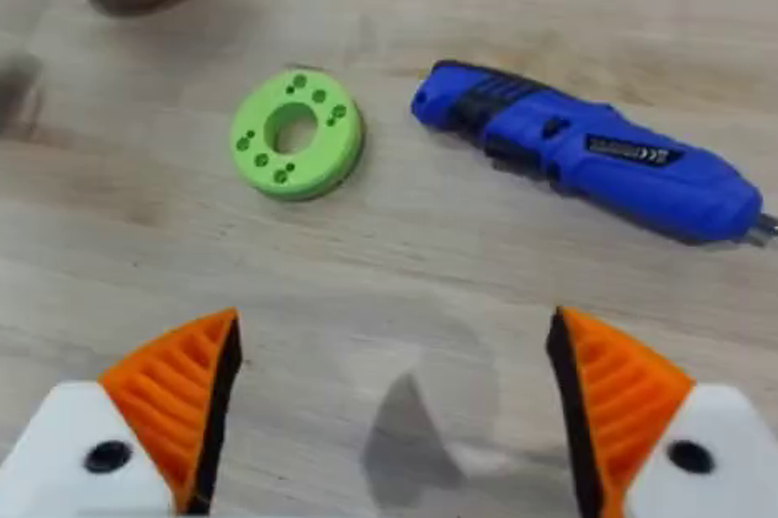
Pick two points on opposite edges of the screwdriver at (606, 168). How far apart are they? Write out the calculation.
Physical size ≈ 4.8 cm
Edge pixels: (593, 200), (627, 119)
Size in the image = √((627 − 593)² + (200 − 119)²) = 88 px
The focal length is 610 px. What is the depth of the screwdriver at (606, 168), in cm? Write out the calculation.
Distance = focal length × physical size / size in the image = 610 × 4.8 / 88 = 33.3 cm
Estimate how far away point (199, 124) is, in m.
0.45
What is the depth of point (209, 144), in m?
0.44
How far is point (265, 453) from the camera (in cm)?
38.0
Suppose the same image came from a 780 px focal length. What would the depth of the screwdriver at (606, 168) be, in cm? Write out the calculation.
Distance = focal length × physical size / size in the image = 780 × 4.8 / 88 = 42.5 cm
